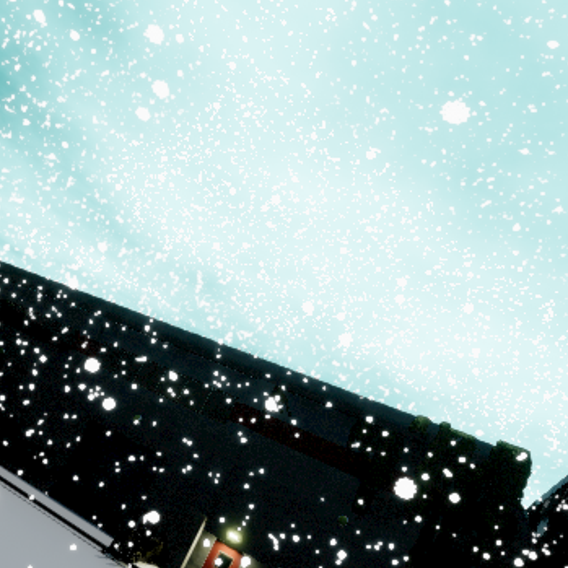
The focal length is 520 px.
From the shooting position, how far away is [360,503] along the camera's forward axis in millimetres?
20444

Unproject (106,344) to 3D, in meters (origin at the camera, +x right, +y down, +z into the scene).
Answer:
(-10.16, 3.52, 28.58)

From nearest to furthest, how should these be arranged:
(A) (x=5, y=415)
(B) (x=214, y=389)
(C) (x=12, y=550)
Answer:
(C) (x=12, y=550), (B) (x=214, y=389), (A) (x=5, y=415)

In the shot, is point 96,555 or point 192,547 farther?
point 192,547

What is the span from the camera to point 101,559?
18.5 m

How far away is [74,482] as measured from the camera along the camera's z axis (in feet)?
80.8

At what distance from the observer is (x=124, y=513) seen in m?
23.2

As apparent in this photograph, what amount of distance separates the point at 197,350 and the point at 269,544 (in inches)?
407

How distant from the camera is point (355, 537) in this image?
2046cm

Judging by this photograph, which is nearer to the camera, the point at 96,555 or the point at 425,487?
the point at 96,555

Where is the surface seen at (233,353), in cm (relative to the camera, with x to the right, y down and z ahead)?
(-262, 368, 2607)

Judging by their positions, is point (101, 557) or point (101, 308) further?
point (101, 308)

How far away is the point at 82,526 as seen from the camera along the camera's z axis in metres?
21.2

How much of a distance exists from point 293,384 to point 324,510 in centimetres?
593

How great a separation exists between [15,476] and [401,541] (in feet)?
63.8

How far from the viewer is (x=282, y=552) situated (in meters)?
20.7

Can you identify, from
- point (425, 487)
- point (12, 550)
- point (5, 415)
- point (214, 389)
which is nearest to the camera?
point (12, 550)

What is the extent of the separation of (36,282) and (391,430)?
76.5 ft

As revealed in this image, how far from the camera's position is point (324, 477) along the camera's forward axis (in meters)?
22.0

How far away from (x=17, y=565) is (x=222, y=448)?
459 inches

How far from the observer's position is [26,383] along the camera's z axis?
2823cm

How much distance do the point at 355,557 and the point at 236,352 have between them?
11.1 m

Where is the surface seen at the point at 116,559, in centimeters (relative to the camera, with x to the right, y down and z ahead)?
(-666, 1097, 1863)
